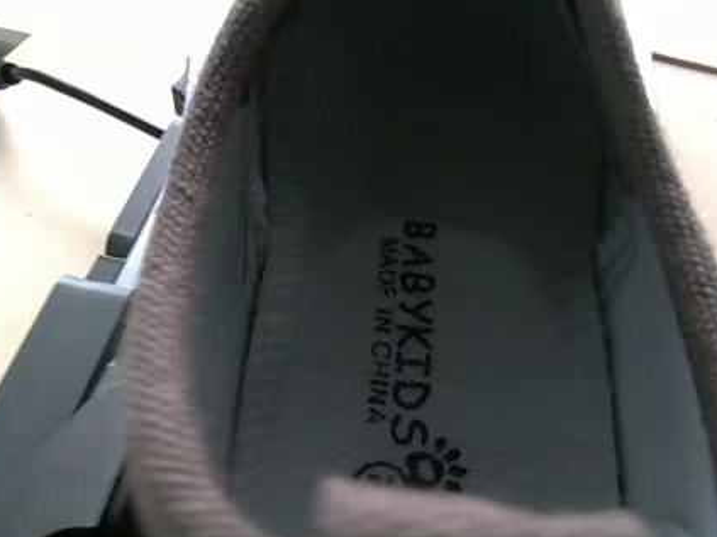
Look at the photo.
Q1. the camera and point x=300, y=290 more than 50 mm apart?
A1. Yep.

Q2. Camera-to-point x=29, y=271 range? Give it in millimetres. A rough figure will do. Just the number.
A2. 195

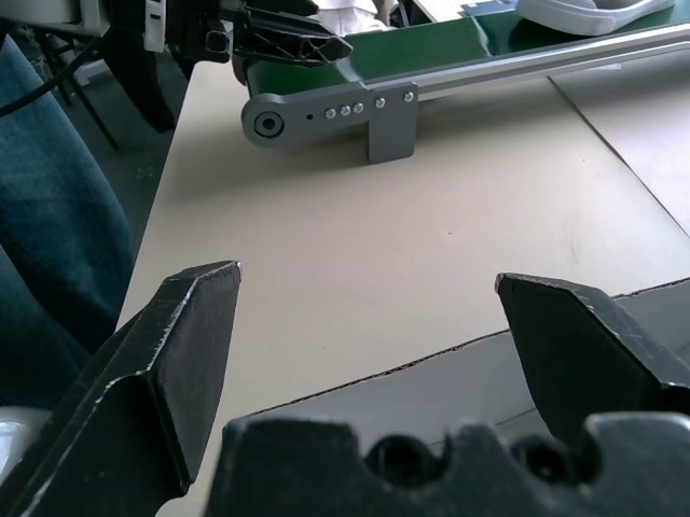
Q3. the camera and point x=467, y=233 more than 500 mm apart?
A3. Nope.

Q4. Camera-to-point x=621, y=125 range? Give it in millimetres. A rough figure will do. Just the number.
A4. 375

